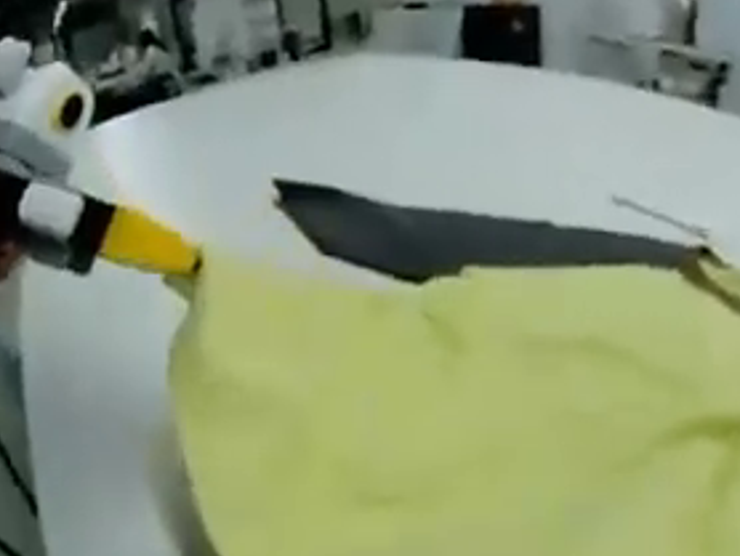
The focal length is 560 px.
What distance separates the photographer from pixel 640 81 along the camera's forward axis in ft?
9.167

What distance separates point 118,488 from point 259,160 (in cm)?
59.7

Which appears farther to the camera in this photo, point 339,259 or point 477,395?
point 339,259

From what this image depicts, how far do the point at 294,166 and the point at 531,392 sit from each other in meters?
0.535

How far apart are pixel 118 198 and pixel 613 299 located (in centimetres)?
69.7

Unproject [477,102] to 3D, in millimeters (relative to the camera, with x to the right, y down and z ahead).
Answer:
(189, -331, 999)

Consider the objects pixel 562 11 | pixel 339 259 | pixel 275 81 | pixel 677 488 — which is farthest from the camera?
pixel 562 11

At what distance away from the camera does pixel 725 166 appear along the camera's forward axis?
641 millimetres

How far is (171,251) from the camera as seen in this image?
0.266 metres

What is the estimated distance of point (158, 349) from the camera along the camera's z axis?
0.397 m

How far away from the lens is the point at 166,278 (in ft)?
0.903

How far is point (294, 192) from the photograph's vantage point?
610 mm

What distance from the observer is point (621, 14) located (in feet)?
7.678

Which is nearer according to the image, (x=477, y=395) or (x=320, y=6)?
(x=477, y=395)

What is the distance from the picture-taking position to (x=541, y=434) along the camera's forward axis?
10.22 inches

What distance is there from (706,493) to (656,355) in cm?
11.1

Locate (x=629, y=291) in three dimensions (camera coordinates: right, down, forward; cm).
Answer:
(18.4, 0.4, 37.5)
